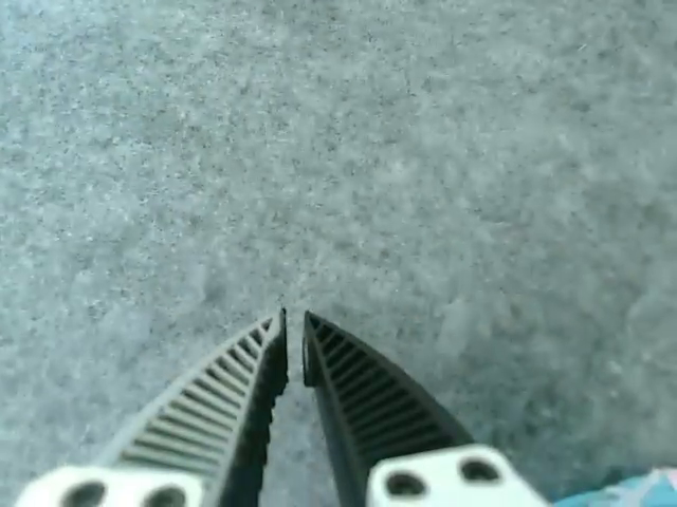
Please report the distance between the lens and the point at (655, 217). Use inches. Leave out the unit.
6.8

the camera and the point at (512, 346) less than 3 in apart?
no

Is the point at (42, 459) less than 9 in from the camera?
yes

Find the distance between the point at (95, 150) and the camera. Use inches. Leave out the unit.
7.3

